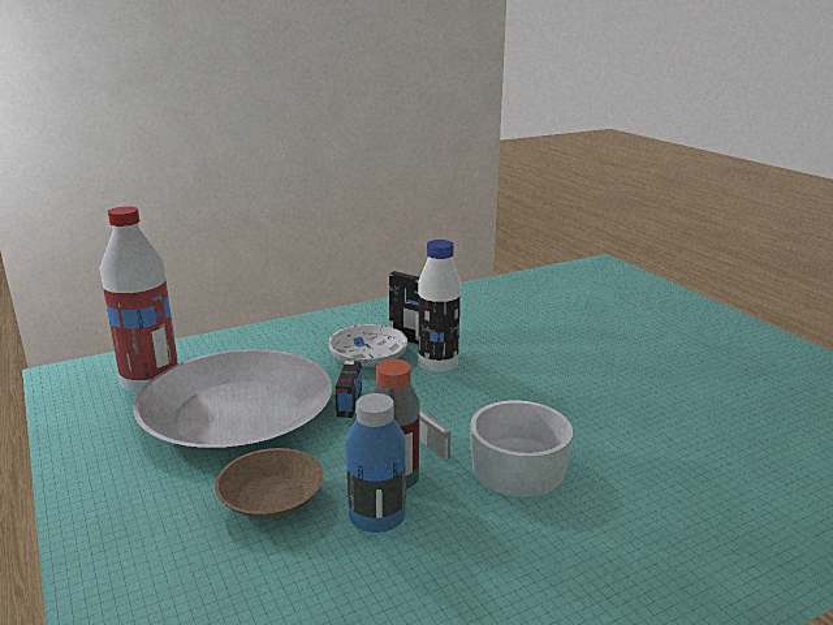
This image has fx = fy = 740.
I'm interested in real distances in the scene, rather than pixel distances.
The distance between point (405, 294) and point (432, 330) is 87 millimetres.
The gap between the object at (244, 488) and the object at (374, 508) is 24 millimetres.
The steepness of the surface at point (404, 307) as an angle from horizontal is 90 deg.
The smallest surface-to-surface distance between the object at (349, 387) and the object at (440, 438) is 68 millimetres.
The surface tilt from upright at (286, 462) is 42 deg.
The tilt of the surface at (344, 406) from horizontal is 90 deg.
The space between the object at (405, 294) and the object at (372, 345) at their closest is 11 millimetres.
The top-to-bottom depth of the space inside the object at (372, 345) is 18 millimetres.
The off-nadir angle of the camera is 66 deg.
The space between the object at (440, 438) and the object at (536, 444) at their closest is 19 millimetres.
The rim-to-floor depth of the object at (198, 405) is 23 millimetres.
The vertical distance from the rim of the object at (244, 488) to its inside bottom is 18 millimetres.
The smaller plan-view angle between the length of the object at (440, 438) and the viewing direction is 35 deg.
